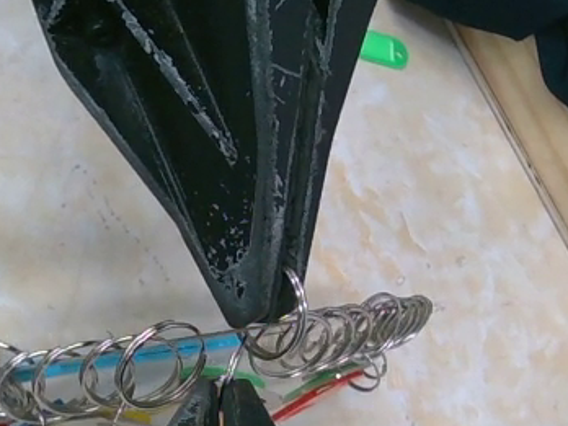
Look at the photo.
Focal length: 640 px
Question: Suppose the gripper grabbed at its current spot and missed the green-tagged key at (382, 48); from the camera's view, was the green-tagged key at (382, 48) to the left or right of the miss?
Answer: right

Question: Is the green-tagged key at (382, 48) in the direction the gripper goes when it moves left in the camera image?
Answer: no

